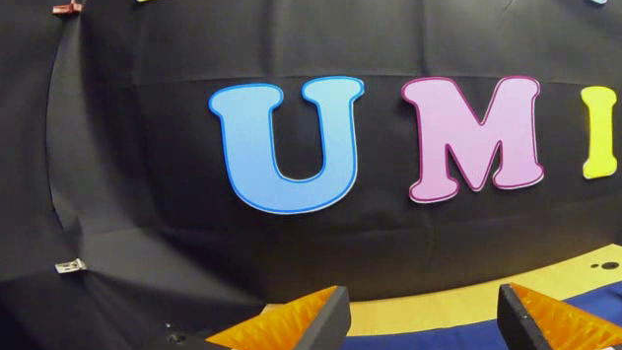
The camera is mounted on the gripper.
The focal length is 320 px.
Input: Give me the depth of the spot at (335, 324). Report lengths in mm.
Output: 128 mm.
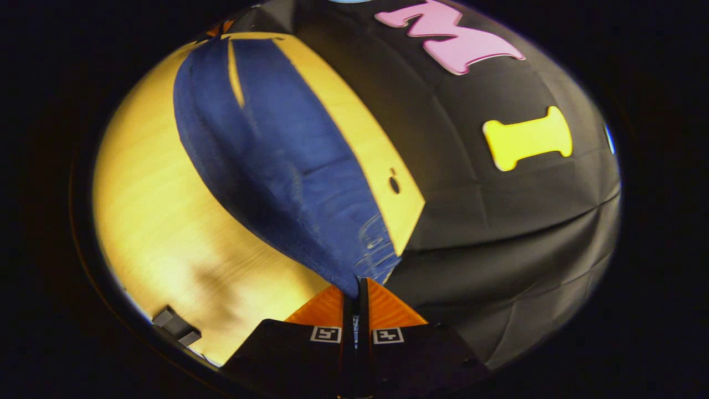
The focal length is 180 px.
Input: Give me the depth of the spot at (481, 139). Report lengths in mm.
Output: 331 mm.
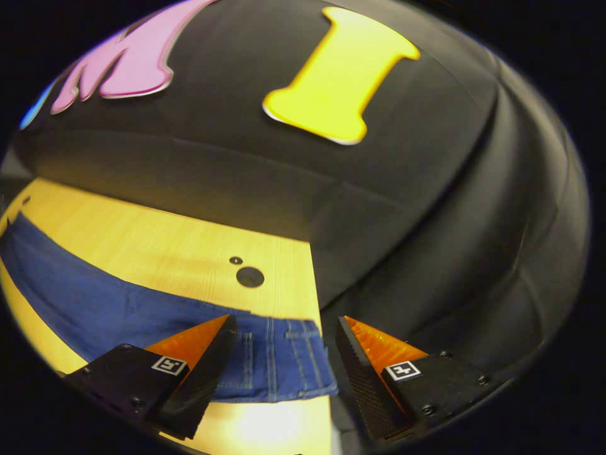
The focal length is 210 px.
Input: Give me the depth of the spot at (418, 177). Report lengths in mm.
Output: 363 mm.
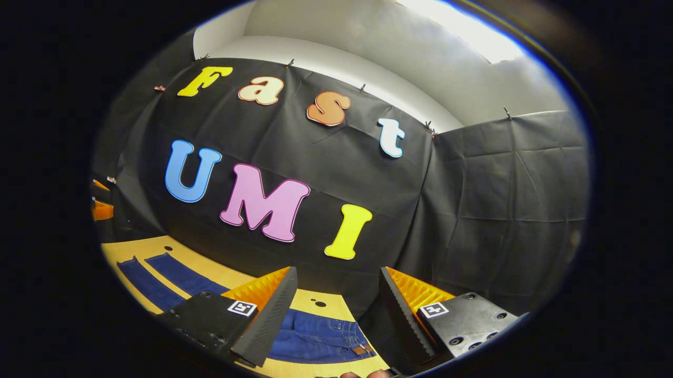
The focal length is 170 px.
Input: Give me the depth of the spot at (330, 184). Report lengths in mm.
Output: 704 mm.
